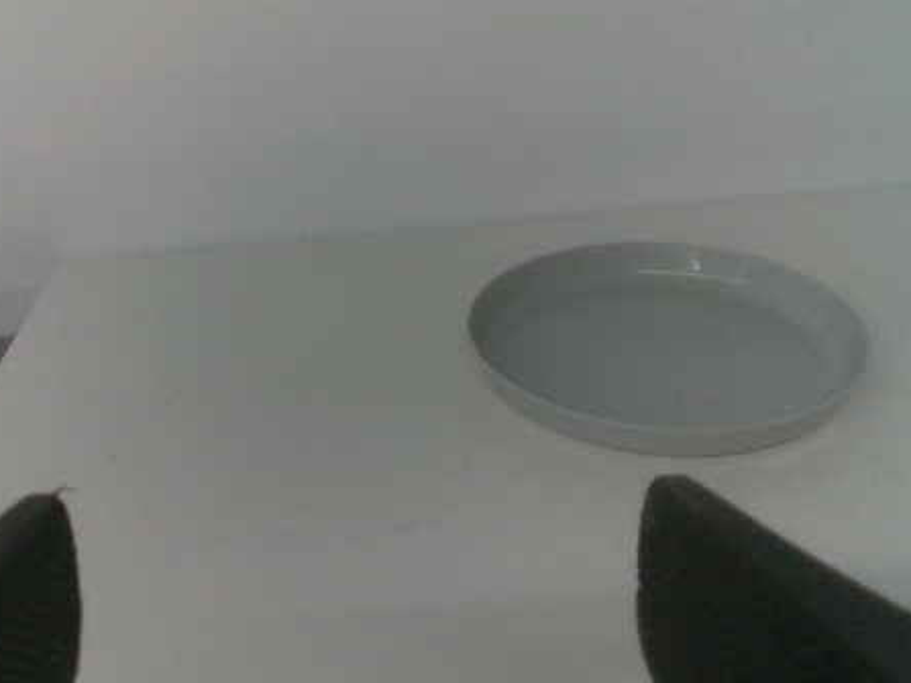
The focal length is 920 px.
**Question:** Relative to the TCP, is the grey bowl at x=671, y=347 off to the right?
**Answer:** Yes.

